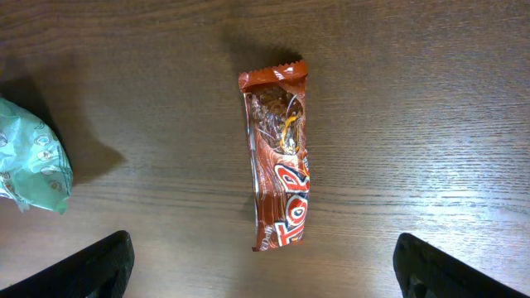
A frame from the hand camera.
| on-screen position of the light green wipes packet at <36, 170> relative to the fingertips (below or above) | above |
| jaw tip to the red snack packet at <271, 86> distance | 113 mm |
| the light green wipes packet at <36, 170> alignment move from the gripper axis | 218 mm to the left, 54 mm down |
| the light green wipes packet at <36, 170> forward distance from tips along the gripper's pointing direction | 149 mm |
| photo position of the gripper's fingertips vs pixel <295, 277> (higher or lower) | higher |
